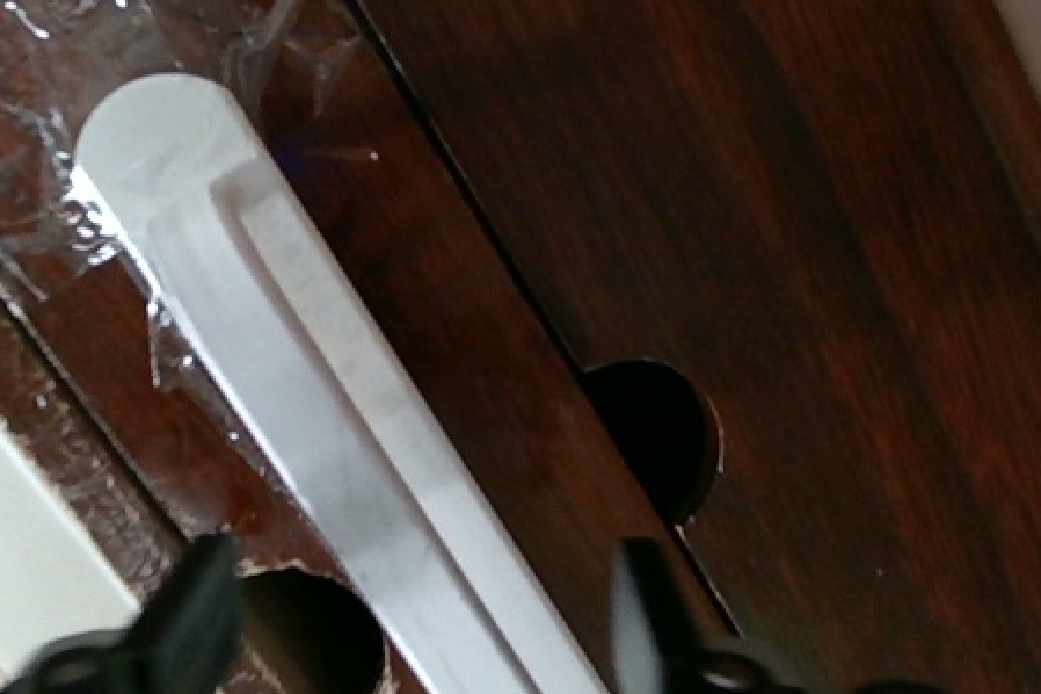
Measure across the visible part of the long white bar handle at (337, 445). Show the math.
Actual span ≈ 2.9 cm
Edge pixels: (284, 481), (419, 391)
Span in pixels = sqrt((419 - 284)^2 + (481 - 391)^2) = 162 px
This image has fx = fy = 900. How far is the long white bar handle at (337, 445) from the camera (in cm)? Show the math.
Depth = focal length * actual span / span in pixels = 900 * 2.9 / 162 = 16.1 cm
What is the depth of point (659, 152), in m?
0.186
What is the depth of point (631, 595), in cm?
13.6
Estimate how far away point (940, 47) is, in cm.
19.2
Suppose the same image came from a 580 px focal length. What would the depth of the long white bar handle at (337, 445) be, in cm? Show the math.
Depth = focal length * actual span / span in pixels = 580 * 2.9 / 162 = 10.4 cm
